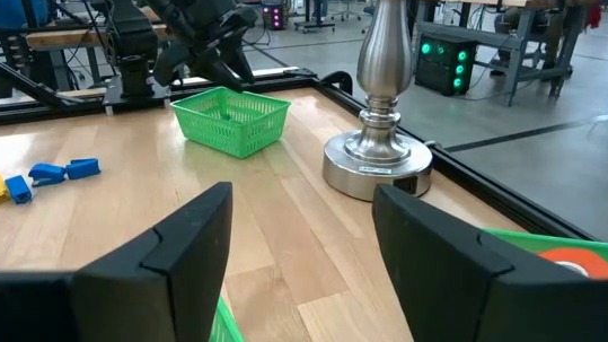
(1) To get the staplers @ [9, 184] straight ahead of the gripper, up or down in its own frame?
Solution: down
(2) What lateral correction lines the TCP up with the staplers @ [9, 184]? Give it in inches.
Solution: left by 12.4 inches
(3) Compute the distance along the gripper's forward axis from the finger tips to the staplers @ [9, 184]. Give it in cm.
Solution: 27.8 centimetres
